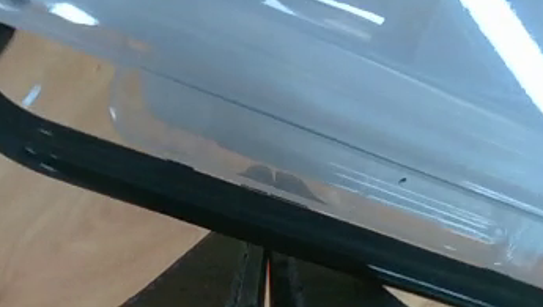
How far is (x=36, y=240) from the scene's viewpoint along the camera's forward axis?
218 mm

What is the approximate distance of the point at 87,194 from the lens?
21.4 cm

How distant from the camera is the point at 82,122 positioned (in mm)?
206

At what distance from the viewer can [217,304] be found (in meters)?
0.082

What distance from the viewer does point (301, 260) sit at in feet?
0.320

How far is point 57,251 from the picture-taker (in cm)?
22.0

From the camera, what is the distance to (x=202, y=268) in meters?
0.094

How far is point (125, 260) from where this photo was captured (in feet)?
0.733
